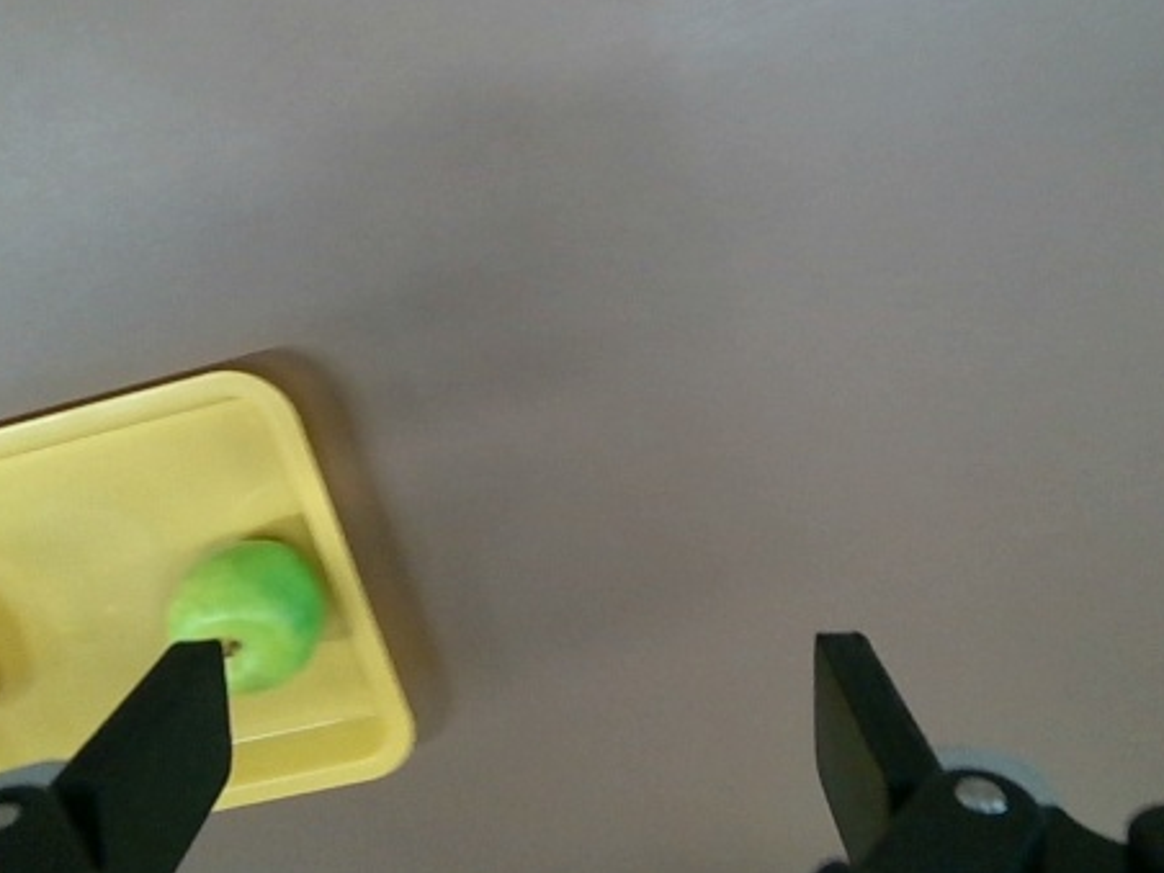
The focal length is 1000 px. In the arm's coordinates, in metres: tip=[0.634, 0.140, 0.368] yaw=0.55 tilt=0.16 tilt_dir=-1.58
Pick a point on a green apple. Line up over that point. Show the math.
Green apple: pixel (253, 598)
Going straight down, the gripper lands at: (620, 226)
Offset right in the image ~ -0.193 m
Offset up in the image ~ -0.189 m
Image right, in the arm's axes = (cos(yaw), sin(yaw)) = (cos(0.55), sin(0.55)) = (0.853, 0.523)
Image up, in the arm's axes = (-sin(yaw), cos(yaw)) = (-0.523, 0.853)
Move = offset right * image right + offset up * image up = -0.193 * (0.853, 0.523) + (-0.189) * (-0.523, 0.853) = (-0.066, -0.262) m
Goal = tip + move = (0.634, 0.140) + (-0.066, -0.262) = (0.568, -0.122) m
Length of the move = sqrt((-0.066)**2 + (-0.262)**2) = 0.270 m
Lined up before moving (within 0.02 m)? 0.270 >= 0.02, so no
